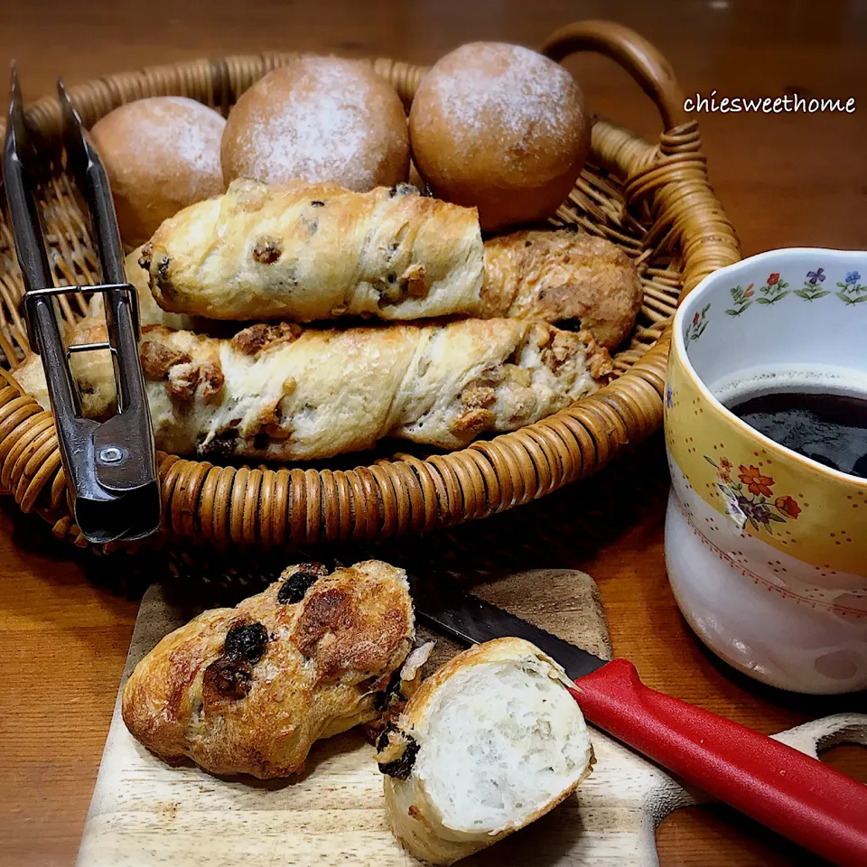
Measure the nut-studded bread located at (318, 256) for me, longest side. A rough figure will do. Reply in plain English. Around 12cm, longest side.
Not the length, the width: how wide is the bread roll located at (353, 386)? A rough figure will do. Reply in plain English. Roughly 4cm.
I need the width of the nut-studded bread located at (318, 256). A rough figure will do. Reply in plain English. The nut-studded bread located at (318, 256): about 5cm.
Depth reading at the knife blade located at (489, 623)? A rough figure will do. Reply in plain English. Somewhere near 42cm.
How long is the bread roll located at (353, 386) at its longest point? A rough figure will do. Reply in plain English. About 20cm.
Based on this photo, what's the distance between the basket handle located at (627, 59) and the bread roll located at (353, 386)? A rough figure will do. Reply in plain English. Around 20cm.
